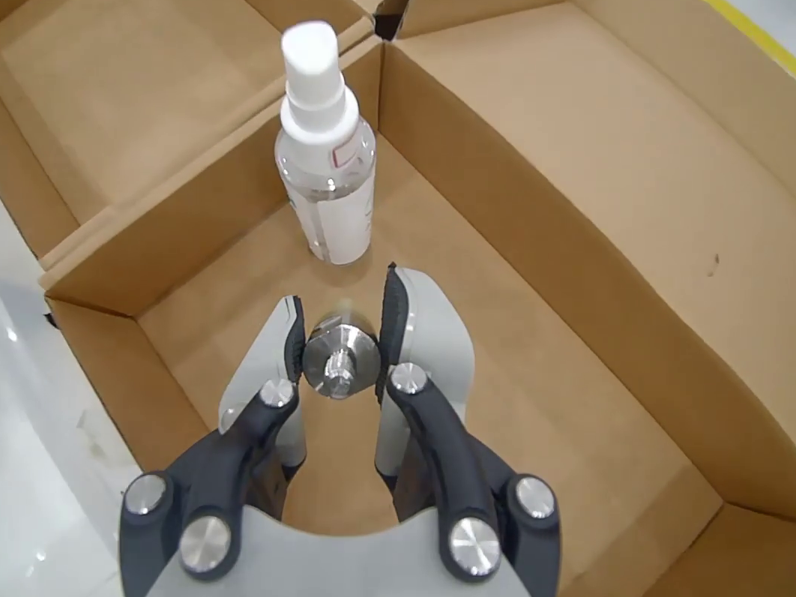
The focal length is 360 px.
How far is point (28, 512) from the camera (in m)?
0.21
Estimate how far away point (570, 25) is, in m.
0.25
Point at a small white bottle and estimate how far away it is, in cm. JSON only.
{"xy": [326, 143], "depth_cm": 11.9}
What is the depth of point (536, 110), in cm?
18.3
